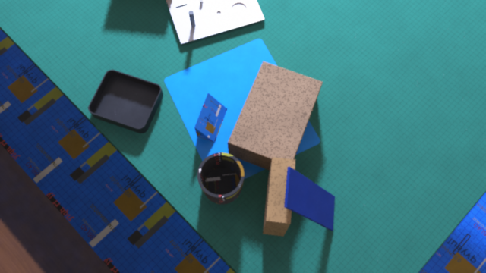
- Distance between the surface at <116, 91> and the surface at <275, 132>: 0.328 m
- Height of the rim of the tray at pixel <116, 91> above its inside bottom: 0.022 m
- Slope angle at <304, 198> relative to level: 58°
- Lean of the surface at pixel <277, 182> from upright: 90°
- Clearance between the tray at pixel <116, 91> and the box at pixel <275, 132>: 0.161 m
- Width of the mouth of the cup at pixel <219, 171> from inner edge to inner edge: 0.068 m
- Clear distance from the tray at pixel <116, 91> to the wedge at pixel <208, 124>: 0.091 m
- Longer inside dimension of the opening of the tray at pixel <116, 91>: 0.111 m
